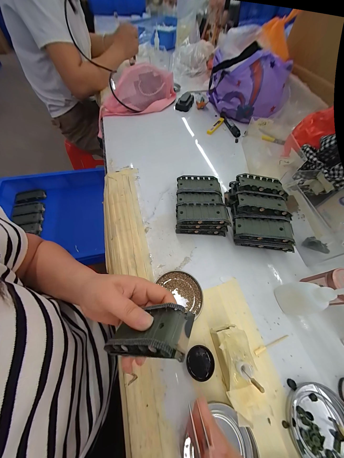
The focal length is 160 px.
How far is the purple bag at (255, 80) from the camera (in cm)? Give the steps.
Edges: (208, 85), (285, 85)
Actual size ≈ 24.2 cm
Apparent size = 285 - 208 = 77 px
Distance from the camera = focal length · actual size / apparent size = 160 · 24.2 / 77 = 50.3 cm
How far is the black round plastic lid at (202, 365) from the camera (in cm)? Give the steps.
Edges: (200, 345), (200, 382)
Actual size ≈ 4.9 cm
Apparent size = 382 - 345 = 37 px
Distance from the camera = focal length · actual size / apparent size = 160 · 4.9 / 37 = 21.2 cm
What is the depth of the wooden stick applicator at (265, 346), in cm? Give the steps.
Edges: (255, 355), (286, 334)
Actual size ≈ 5.4 cm
Apparent size = √((286 - 255)² + (355 - 334)²) = 37 px
Distance from the camera = focal length · actual size / apparent size = 160 · 5.4 / 37 = 23.4 cm
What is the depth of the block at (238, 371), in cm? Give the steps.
Edges: (219, 328), (252, 427)
Actual size ≈ 13.0 cm
Apparent size = √((252 - 219)² + (427 - 328)²) = 104 px
Distance from the camera = focal length · actual size / apparent size = 160 · 13.0 / 104 = 20.0 cm
